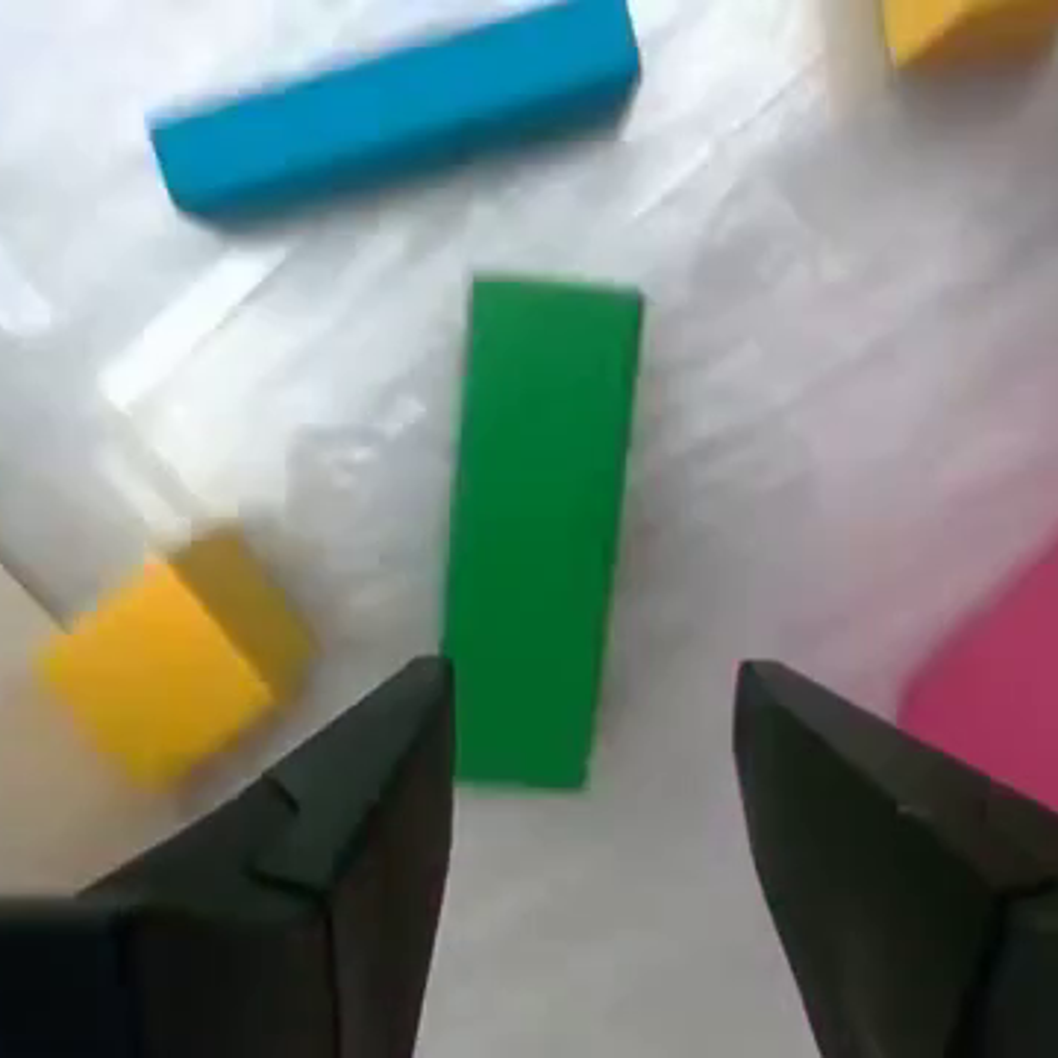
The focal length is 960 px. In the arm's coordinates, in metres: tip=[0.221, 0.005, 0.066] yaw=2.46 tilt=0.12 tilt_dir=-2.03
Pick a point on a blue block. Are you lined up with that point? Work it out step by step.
Blue block: at (509, 83)
Where the gripper would land: (585, 561)
Error right in the picture ≈ -0.012 m
Error up in the picture ≈ 0.075 m
Picture right, in the arm's axes = (cos(yaw), sin(yaw)) = (cos(2.46), sin(2.46)) = (-0.777, 0.630)
Picture up, in the arm's axes = (-sin(yaw), cos(yaw)) = (-0.630, -0.777)
Move = error right * picture right + error up * picture up = -0.012 * (-0.777, 0.630) + 0.075 * (-0.630, -0.777) = (-0.038, -0.066) m
Target = tip + move = (0.221, 0.005) + (-0.038, -0.066) = (0.183, -0.061) m
Length of the move = sqrt((-0.038)^2 + (-0.066)^2) = 0.076 m
Lined up (within 0.02 m)? 0.076 >= 0.02, so no
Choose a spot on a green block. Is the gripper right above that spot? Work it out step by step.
Green block: at (556, 333)
Where the gripper would land: (585, 561)
Error right in the picture ≈ -0.005 m
Error up in the picture ≈ 0.038 m
Picture right, in the arm's axes = (cos(yaw), sin(yaw)) = (cos(2.46), sin(2.46)) = (-0.777, 0.630)
Picture up, in the arm's axes = (-sin(yaw), cos(yaw)) = (-0.630, -0.777)
Move = error right * picture right + error up * picture up = -0.005 * (-0.777, 0.630) + 0.038 * (-0.630, -0.777) = (-0.020, -0.033) m
Target = tip + move = (0.221, 0.005) + (-0.020, -0.033) = (0.201, -0.028) m
Length of the move = sqrt((-0.020)^2 + (-0.033)^2) = 0.039 m
Lined up (within 0.02 m)? 0.039 >= 0.02, so no
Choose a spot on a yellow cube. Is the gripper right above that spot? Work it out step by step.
Yellow cube: at (183, 659)
Where the gripper would land: (585, 561)
Error right in the picture ≈ -0.065 m
Error up in the picture ≈ -0.012 m
Picture right, in the arm's axes = (cos(yaw), sin(yaw)) = (cos(2.46), sin(2.46)) = (-0.777, 0.630)
Picture up, in the arm's axes = (-sin(yaw), cos(yaw)) = (-0.630, -0.777)
Move = error right * picture right + error up * picture up = -0.065 * (-0.777, 0.630) + (-0.012) * (-0.630, -0.777) = (0.058, -0.032) m
Target = tip + move = (0.221, 0.005) + (0.058, -0.032) = (0.279, -0.027) m
Length of the move = sqrt(0.058^2 + (-0.032)^2) = 0.066 m
Lined up (within 0.02 m)? 0.066 >= 0.02, so no
